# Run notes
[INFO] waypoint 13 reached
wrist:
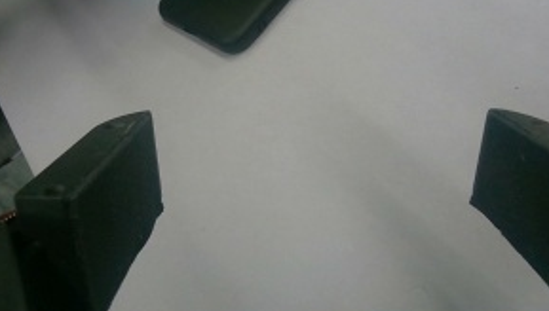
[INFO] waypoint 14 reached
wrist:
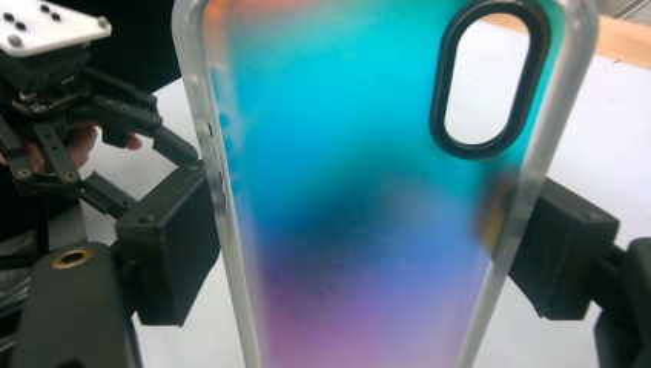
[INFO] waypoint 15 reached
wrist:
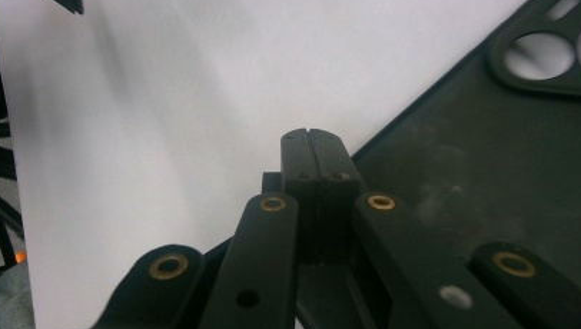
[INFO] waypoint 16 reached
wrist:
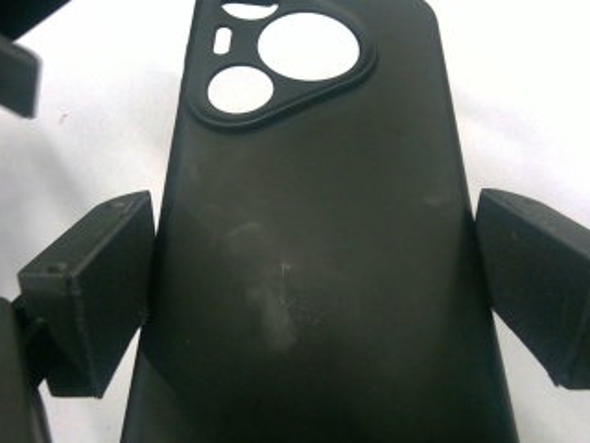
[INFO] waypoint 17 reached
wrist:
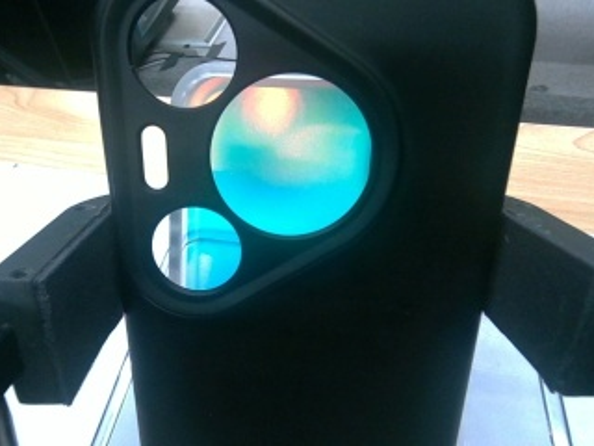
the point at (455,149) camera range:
3.1 in
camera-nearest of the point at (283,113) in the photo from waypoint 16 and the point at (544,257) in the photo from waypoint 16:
The point at (544,257) in the photo from waypoint 16
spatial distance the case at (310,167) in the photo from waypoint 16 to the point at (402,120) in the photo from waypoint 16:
1.1 in
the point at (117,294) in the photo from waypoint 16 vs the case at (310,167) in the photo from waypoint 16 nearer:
The point at (117,294) in the photo from waypoint 16
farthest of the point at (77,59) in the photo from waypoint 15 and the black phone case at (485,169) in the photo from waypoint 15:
The point at (77,59) in the photo from waypoint 15
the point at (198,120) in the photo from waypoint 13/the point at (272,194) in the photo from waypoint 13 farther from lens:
The point at (198,120) in the photo from waypoint 13
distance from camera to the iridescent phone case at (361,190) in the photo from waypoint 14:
3.0 in
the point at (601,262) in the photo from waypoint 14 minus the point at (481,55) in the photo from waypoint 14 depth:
-11.5 in
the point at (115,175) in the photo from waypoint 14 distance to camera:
14.9 in
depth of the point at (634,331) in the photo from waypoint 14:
2.4 in
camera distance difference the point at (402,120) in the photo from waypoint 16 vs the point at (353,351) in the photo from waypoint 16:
0.8 in
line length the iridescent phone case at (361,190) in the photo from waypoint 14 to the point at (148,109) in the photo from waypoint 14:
10.0 in
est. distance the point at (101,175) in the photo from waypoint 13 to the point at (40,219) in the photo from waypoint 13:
0.5 in
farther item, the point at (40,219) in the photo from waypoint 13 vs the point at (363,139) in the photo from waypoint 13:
The point at (363,139) in the photo from waypoint 13
